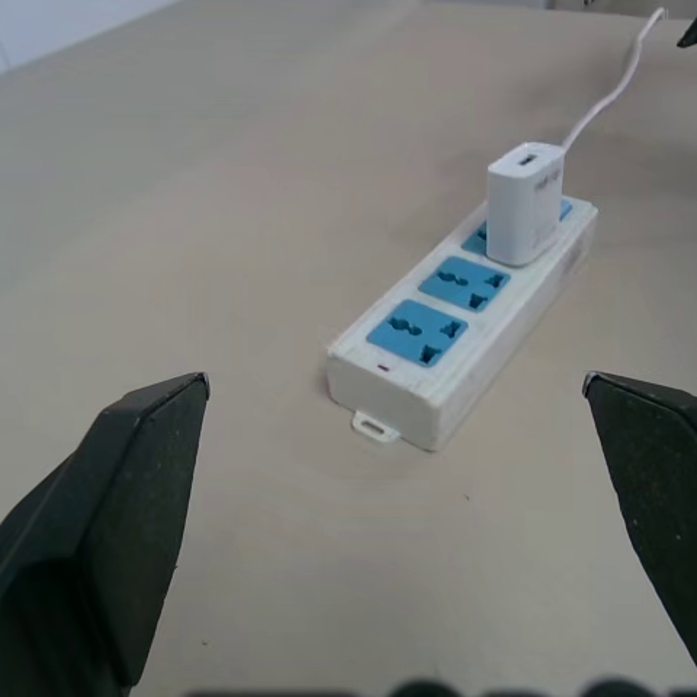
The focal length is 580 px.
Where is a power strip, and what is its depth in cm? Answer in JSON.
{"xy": [420, 356], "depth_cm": 24.4}
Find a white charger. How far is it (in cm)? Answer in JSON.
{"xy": [526, 177], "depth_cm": 25.5}
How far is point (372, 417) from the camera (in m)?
0.27
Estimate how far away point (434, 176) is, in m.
0.42
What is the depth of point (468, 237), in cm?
30.6
